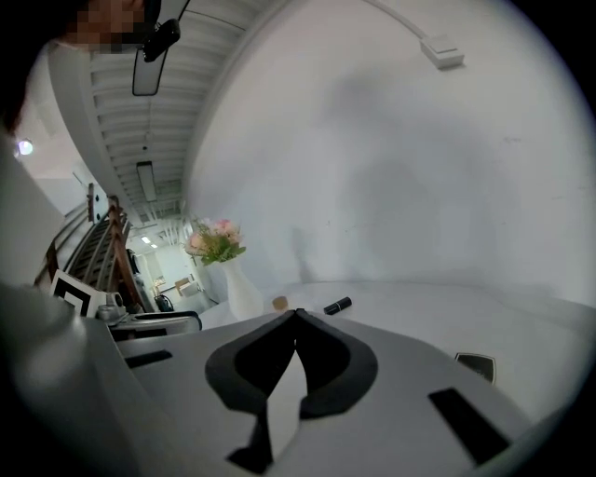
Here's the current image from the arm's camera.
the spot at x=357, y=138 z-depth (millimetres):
328
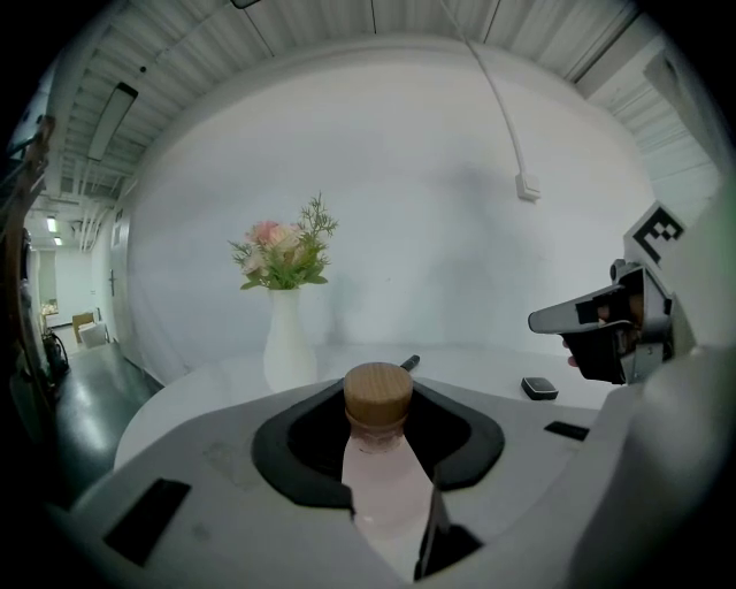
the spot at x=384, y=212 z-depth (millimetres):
533
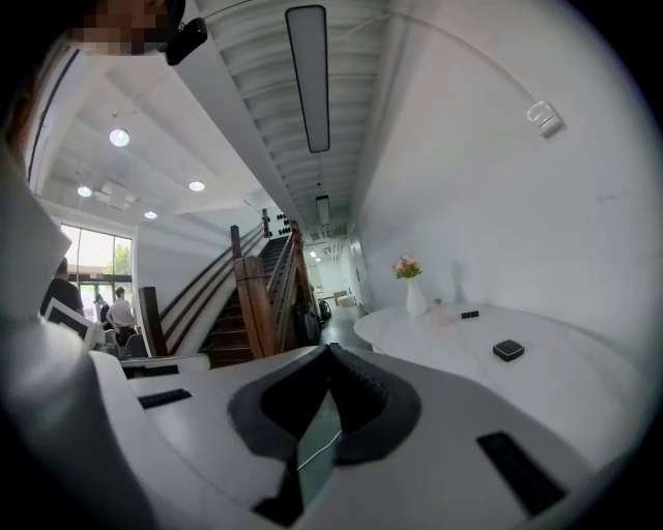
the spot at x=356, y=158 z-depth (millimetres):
1902
